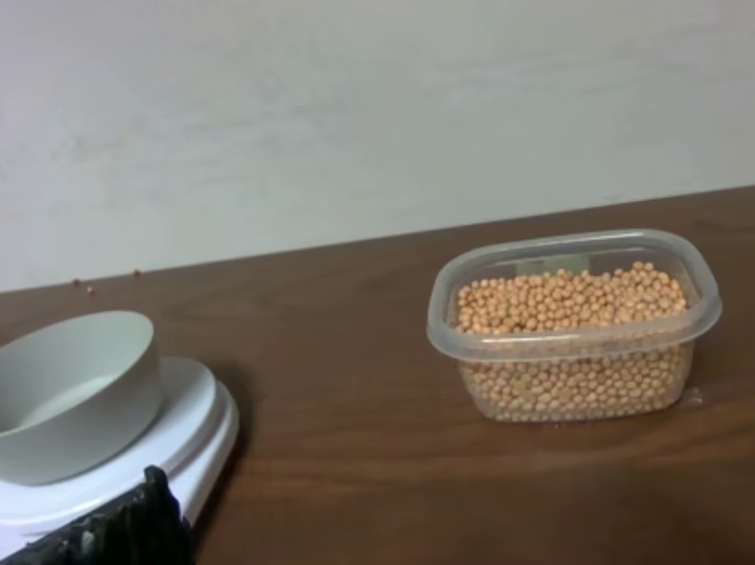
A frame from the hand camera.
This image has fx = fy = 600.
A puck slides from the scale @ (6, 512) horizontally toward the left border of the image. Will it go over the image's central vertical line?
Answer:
no
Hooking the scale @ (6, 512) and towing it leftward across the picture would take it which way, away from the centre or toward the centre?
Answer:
away from the centre
